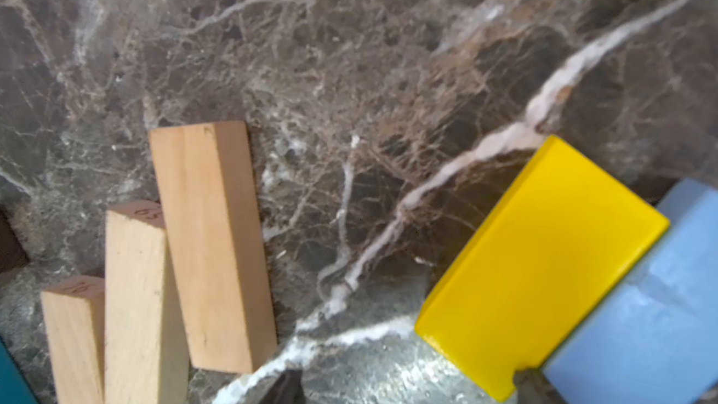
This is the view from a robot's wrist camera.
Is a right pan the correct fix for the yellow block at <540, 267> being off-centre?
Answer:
yes
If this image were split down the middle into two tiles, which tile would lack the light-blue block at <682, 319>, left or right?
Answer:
left
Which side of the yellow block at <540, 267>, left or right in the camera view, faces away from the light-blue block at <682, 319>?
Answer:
left
